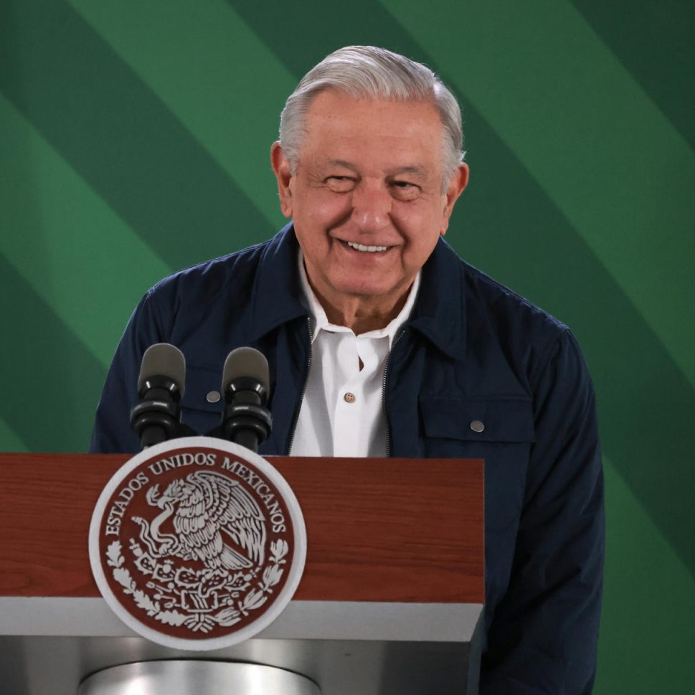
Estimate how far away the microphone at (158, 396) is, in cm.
753.1
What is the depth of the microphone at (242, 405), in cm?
751.5
